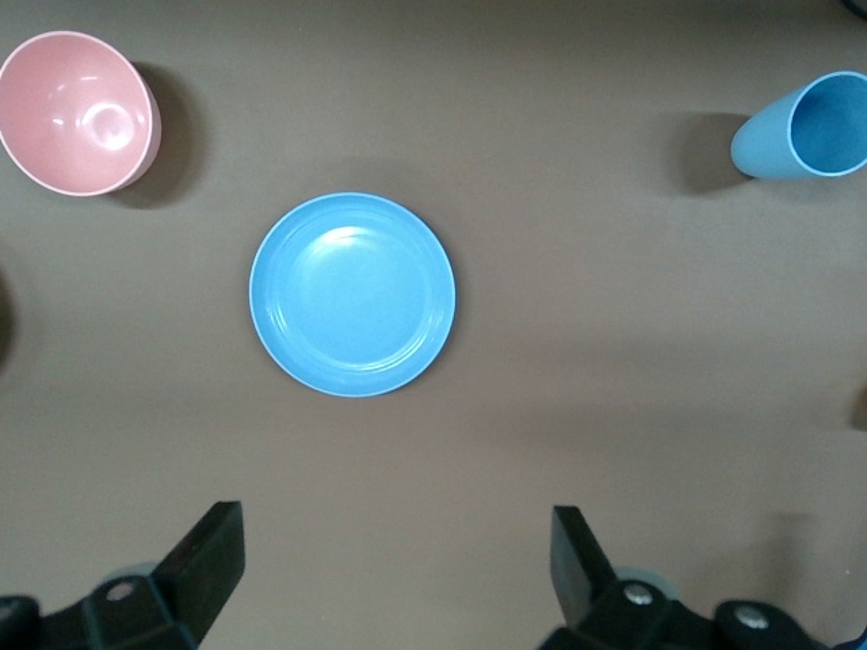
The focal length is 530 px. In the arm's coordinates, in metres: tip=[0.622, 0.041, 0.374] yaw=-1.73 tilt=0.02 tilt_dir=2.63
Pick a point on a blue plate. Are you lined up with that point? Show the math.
Blue plate: at (350, 278)
Spot straight below the gripper: (425, 338)
Gap right in the image ~ -0.073 m
Gap up in the image ~ 0.059 m
Image right, in the arm's axes = (cos(yaw), sin(yaw)) = (cos(-1.73), sin(-1.73)) = (-0.159, -0.987)
Image up, in the arm's axes = (-sin(yaw), cos(yaw)) = (0.987, -0.159)
Move = gap right * image right + gap up * image up = -0.073 * (-0.159, -0.987) + 0.059 * (0.987, -0.159) = (0.070, 0.063) m
Target = tip + move = (0.622, 0.041) + (0.070, 0.063) = (0.692, 0.104) m
Distance to move = sqrt(0.070**2 + 0.063**2) = 0.094 m
Lined up (within 0.02 m)? 0.094 >= 0.02, so no
